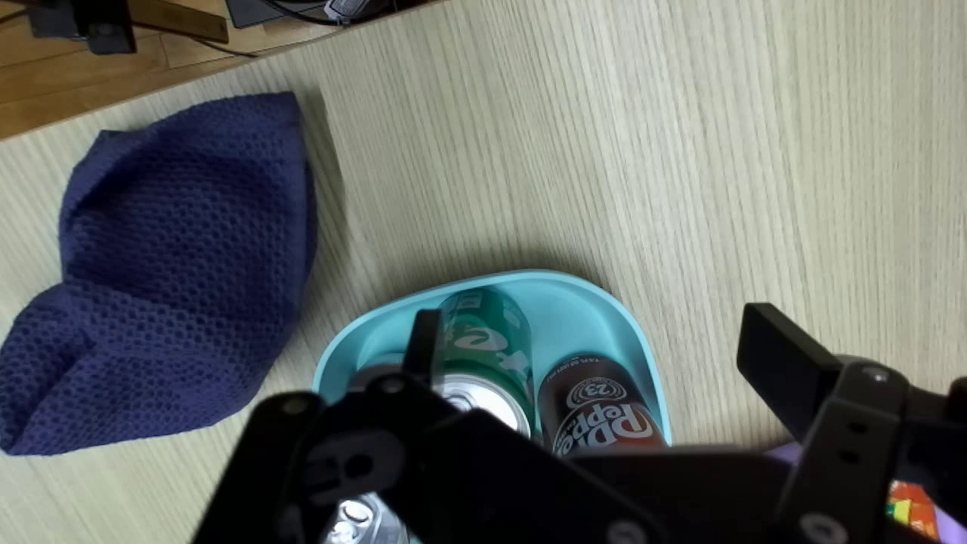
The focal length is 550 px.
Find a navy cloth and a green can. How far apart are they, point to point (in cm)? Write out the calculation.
Navy cloth: pixel (142, 346), depth ≈ 23.8 cm
Green can: pixel (485, 322), depth ≈ 25.6 cm
Offset across the image ≈ 14.8 cm
Depth offset = 25.6 − 23.8 = 1.8 cm
Distance = √(offset across the image² + depth offset²) = √(14.8² + 1.8²) = 14.9 cm
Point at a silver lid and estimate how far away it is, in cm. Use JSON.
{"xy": [468, 391], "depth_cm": 20.7}
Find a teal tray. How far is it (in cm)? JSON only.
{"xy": [582, 323], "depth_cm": 31.5}
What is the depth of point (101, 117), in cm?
29.3
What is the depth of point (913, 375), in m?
0.324
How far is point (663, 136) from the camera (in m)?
0.287
